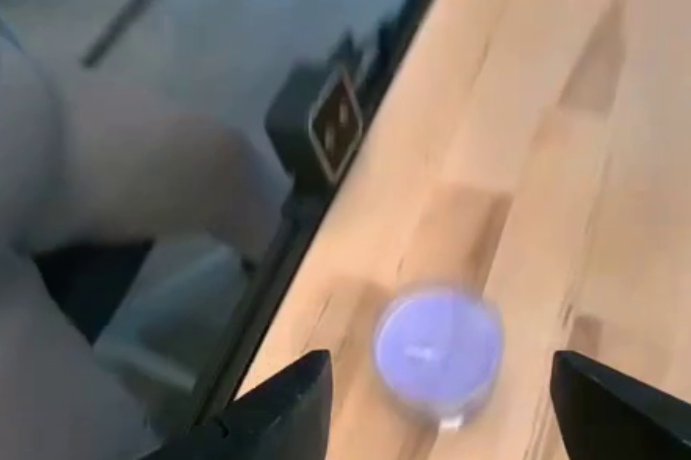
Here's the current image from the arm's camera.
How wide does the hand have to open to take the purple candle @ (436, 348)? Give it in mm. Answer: 52 millimetres.
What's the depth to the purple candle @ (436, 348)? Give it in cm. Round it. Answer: 20 centimetres.
